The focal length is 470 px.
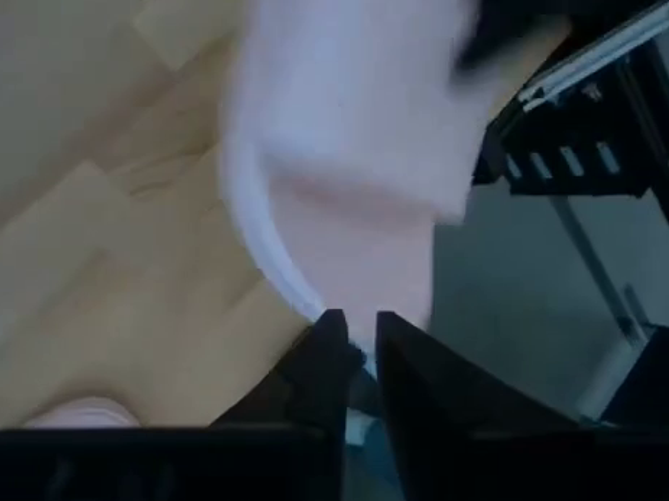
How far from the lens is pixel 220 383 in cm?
34.1

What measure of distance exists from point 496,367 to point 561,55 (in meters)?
1.261

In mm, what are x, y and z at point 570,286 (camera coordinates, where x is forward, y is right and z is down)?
(1748, 867, 134)

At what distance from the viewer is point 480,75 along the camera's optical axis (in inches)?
7.37

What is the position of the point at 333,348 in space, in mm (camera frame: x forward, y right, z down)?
(82, 0, 17)

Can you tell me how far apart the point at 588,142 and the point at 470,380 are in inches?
24.02

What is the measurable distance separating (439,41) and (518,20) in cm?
2.8

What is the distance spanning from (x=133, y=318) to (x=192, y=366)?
5.5 cm

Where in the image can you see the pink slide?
[314, 303]

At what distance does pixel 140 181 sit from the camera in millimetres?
306

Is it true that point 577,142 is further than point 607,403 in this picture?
No

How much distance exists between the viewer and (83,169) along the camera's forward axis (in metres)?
0.289

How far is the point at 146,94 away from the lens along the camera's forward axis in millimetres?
306

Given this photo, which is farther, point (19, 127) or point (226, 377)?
point (226, 377)

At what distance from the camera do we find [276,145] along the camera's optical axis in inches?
6.56

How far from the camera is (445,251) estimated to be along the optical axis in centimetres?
143.1

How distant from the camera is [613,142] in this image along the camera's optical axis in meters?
0.564
